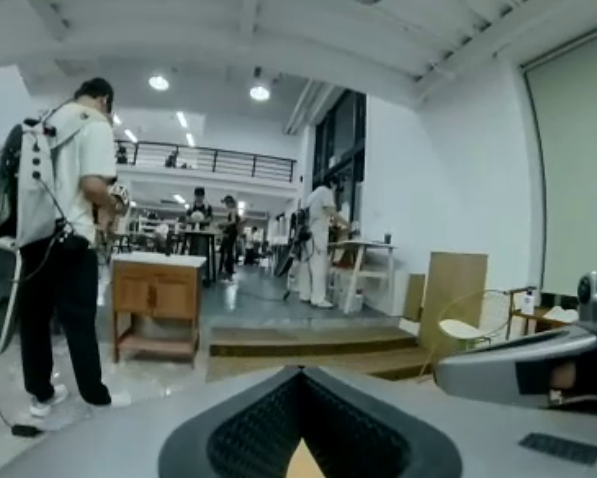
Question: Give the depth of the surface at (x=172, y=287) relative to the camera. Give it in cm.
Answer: around 148 cm

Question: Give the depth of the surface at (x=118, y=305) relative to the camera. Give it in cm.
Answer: around 137 cm

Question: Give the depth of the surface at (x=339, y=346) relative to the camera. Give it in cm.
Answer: around 185 cm

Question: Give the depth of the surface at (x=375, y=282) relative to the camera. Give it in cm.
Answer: around 274 cm

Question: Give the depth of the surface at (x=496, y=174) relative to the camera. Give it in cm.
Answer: around 160 cm

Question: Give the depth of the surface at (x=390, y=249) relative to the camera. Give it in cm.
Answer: around 243 cm

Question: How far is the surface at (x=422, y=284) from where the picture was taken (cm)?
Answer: around 229 cm

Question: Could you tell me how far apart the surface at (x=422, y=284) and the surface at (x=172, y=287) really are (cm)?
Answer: around 222 cm

